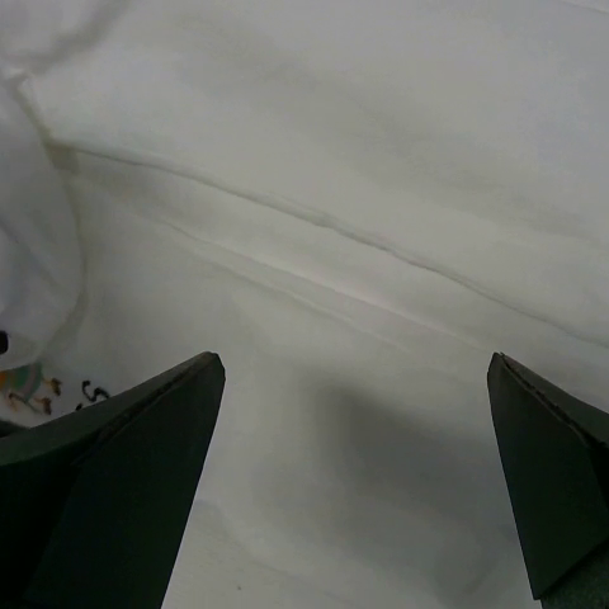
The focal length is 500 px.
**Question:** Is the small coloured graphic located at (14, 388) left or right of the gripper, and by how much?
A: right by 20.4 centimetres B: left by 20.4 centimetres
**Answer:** B

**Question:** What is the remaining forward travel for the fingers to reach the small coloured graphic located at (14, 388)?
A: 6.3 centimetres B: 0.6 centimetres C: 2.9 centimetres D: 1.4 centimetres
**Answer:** A

